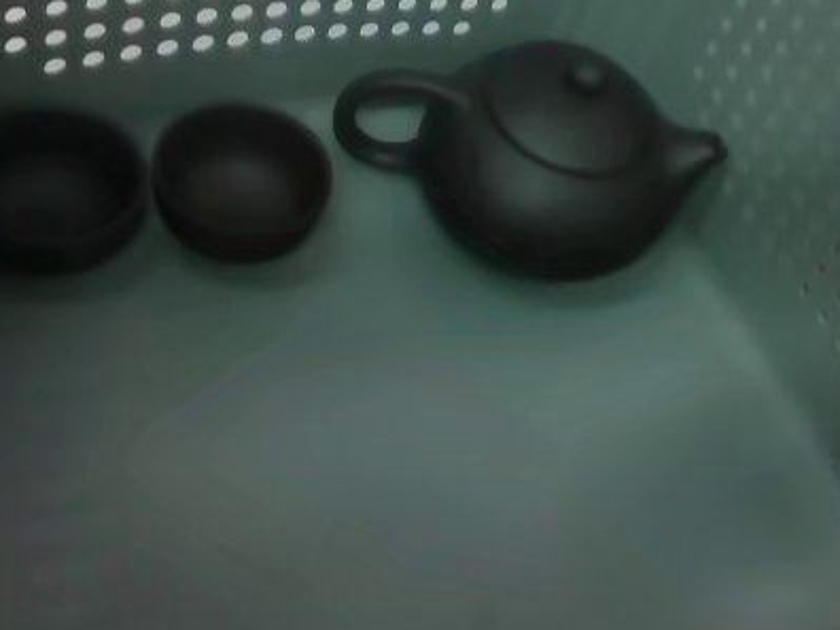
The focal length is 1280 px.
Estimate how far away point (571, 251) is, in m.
0.370
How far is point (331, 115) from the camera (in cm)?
40.3
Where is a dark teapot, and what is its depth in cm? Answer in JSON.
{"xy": [546, 160], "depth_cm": 36.0}
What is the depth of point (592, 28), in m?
0.424
